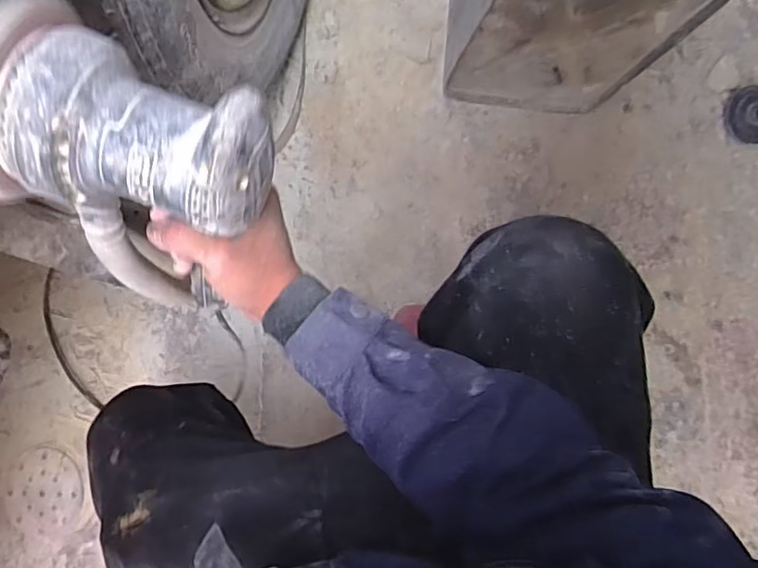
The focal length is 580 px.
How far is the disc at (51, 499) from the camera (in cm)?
95.8
